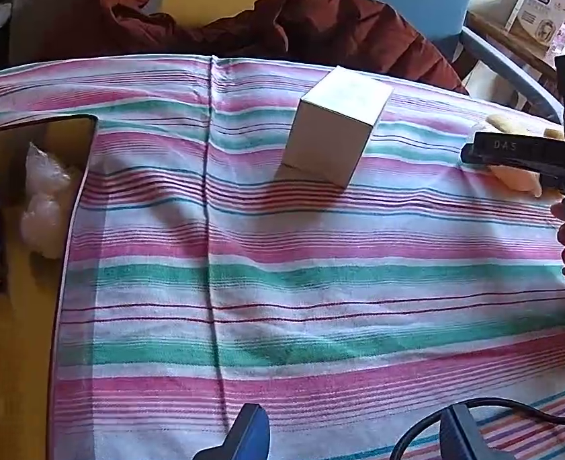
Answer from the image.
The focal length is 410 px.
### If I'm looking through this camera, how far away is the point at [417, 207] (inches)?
By my estimate, the point at [417, 207] is 11.0 inches from the camera.

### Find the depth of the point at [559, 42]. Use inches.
The range from the camera to the point at [559, 42] is 43.5 inches.

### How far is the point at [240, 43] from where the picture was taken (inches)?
Relative to the camera, the point at [240, 43] sits at a depth of 25.0 inches.

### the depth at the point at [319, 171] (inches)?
Along the camera's viewing axis, the point at [319, 171] is 10.9 inches out.

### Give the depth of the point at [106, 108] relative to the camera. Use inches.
In camera coordinates, the point at [106, 108] has a depth of 12.3 inches.

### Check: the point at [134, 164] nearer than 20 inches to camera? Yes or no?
Yes

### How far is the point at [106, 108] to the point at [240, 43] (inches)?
The vector from the point at [106, 108] to the point at [240, 43] has a length of 15.3 inches.

